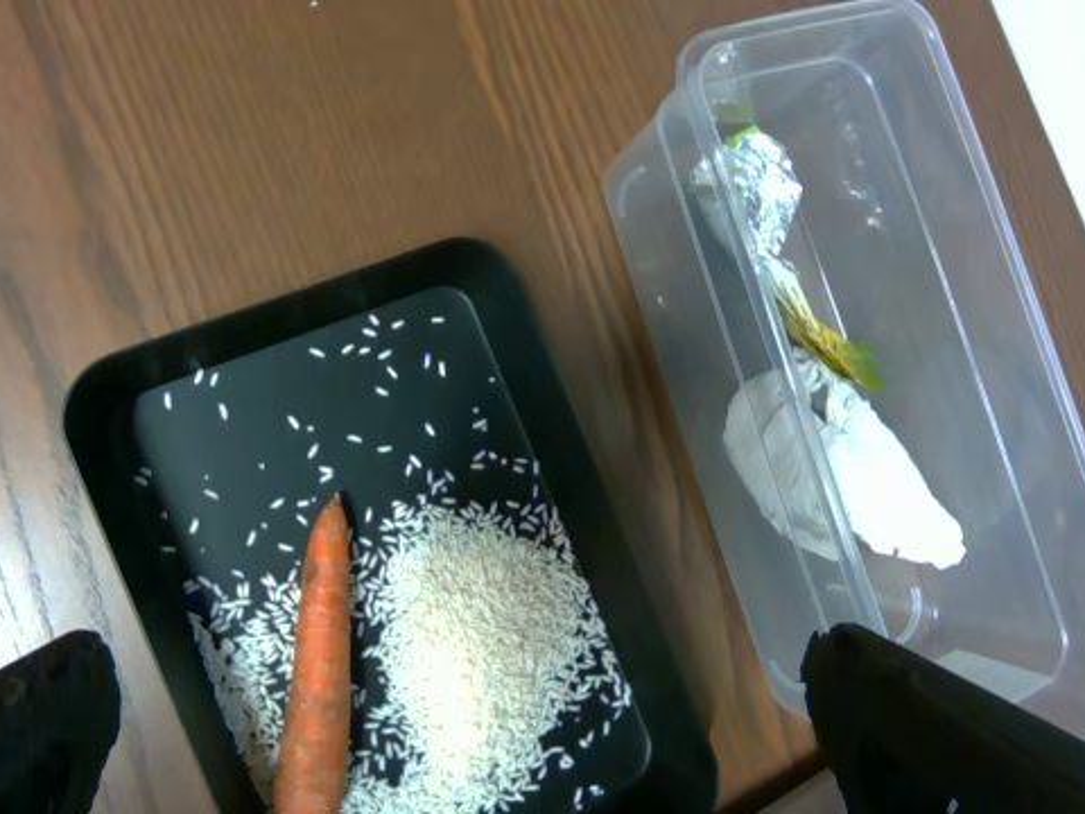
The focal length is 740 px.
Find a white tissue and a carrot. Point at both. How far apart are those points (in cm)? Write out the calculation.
White tissue: pixel (900, 521), depth ≈ 34.4 cm
Carrot: pixel (319, 670), depth ≈ 29.0 cm
Difference in the image plane ≈ 26.8 cm
Depth difference = 34.4 - 29.0 = 5.4 cm
Total distance = sqrt(difference in the image plane^2 + depth difference^2) = sqrt(26.8^2 + 5.4^2) = 27.3 cm
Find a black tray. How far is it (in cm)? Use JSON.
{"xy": [448, 281], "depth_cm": 33.5}
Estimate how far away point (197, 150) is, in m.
0.318
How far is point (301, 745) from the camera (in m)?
0.284
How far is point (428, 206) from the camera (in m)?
0.342
